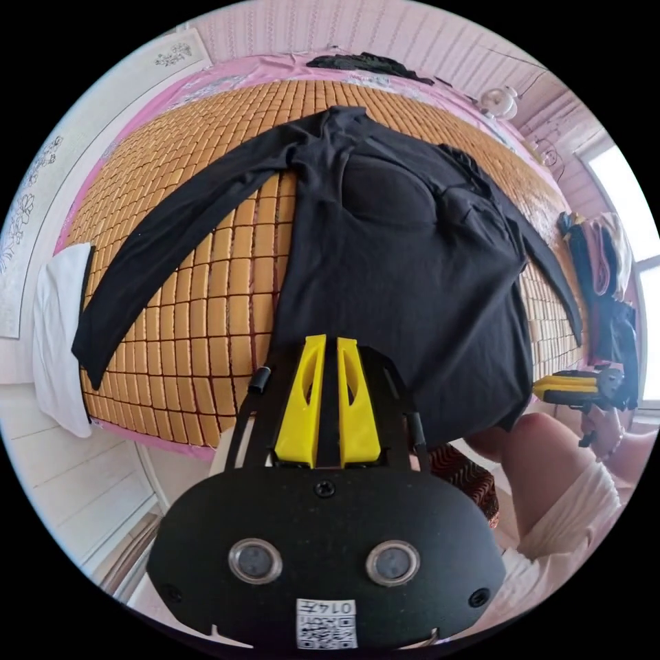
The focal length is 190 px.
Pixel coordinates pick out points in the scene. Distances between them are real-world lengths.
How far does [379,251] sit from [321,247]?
0.068 meters

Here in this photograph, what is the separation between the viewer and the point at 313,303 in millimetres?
201

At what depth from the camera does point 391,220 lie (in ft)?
0.694

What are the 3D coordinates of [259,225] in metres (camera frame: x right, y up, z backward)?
(-0.087, 0.135, -0.204)

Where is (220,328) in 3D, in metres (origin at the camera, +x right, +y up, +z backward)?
(-0.123, 0.009, -0.194)

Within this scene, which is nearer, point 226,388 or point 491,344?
point 226,388

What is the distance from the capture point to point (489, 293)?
22.5 cm

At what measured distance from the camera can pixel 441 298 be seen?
0.219 meters

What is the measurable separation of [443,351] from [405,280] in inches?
3.90

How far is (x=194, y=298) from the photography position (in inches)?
7.60

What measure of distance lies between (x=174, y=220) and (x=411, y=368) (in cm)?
36.5

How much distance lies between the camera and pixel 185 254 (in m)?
0.192

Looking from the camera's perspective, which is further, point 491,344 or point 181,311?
point 491,344

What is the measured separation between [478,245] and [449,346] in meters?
0.163

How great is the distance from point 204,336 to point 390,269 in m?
0.227

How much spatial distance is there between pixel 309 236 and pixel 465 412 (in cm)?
30.9

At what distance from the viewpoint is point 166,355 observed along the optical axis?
18.9 centimetres

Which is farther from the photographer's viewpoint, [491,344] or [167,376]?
[491,344]

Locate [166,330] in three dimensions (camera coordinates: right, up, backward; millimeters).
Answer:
(-207, 8, -190)

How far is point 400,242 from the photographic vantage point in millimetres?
214

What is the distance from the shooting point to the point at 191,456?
0.197m
